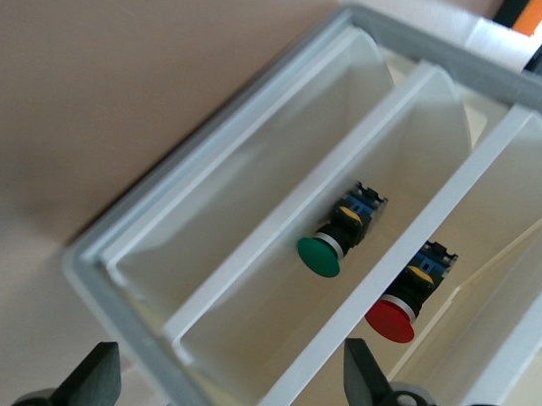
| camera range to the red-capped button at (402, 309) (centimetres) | 26 |
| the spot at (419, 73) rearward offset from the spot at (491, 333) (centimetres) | 5 |
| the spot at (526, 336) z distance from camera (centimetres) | 18 |
